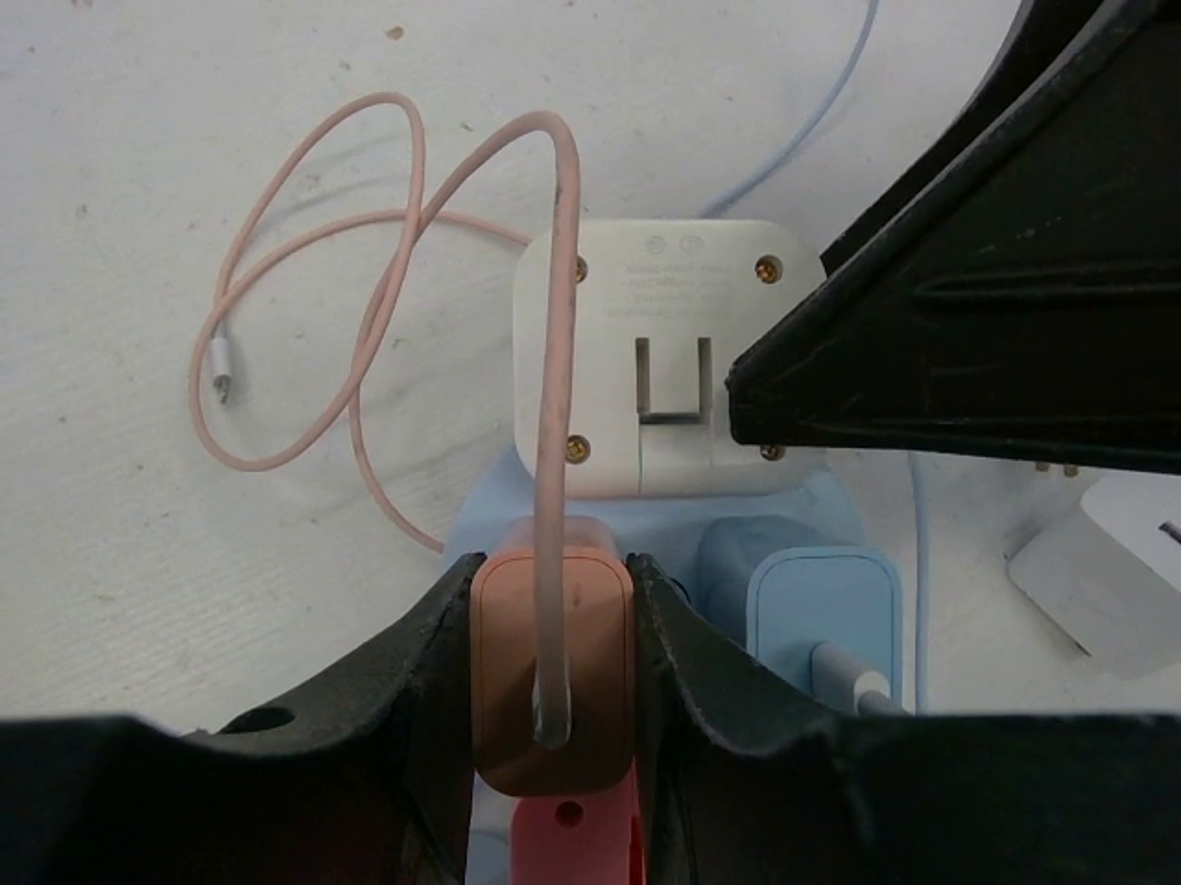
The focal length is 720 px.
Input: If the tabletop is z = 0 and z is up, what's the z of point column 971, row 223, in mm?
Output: It's 160 mm up.
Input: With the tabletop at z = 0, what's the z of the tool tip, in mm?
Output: I'd estimate 92 mm.
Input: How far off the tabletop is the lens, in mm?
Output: It's 242 mm up.
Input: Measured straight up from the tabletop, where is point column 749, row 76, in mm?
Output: It's 0 mm up.
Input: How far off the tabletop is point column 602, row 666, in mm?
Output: It's 119 mm up.
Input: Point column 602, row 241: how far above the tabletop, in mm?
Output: It's 113 mm up.
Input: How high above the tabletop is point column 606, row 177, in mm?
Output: It's 0 mm up.
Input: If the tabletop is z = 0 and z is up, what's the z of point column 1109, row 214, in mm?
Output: Its height is 169 mm.
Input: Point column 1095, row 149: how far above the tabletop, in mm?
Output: Its height is 172 mm.
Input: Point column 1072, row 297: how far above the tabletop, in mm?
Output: It's 162 mm up.
